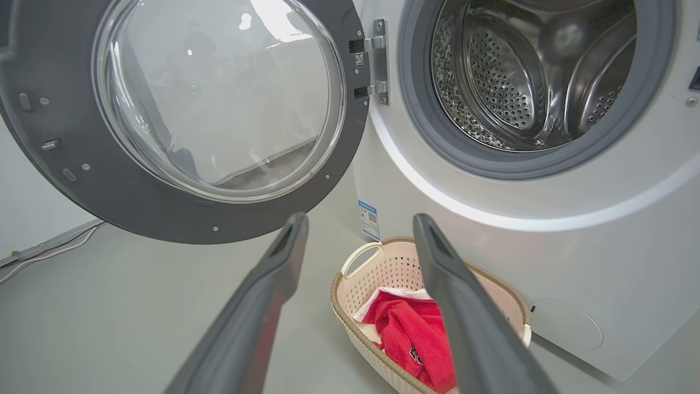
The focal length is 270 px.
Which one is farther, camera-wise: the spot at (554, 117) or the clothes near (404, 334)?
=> The spot at (554, 117)
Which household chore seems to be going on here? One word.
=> laundry
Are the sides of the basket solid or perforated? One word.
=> perforated
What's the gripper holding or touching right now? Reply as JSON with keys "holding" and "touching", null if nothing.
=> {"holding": null, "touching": null}
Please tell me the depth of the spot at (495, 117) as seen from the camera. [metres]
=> Roughly 0.740 meters
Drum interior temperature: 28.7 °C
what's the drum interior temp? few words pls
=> 28.7 °C
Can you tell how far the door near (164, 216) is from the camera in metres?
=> Roughly 0.357 meters
